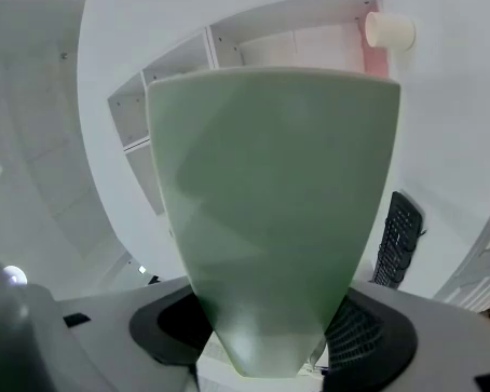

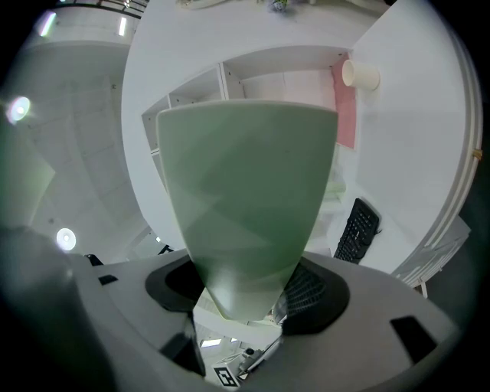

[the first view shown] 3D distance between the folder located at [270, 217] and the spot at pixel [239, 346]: 9.4cm
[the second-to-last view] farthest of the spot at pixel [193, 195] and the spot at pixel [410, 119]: the spot at pixel [410, 119]
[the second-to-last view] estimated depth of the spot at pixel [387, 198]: 43.5cm
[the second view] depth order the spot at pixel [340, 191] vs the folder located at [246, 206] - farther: the spot at pixel [340, 191]
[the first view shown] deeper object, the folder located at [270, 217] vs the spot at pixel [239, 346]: the spot at pixel [239, 346]
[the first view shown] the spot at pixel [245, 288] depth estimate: 5.2cm
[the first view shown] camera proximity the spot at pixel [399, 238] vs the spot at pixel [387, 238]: the spot at pixel [399, 238]
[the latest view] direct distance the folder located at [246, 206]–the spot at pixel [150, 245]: 445.0cm
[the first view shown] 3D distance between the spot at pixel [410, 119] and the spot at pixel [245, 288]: 48.6cm
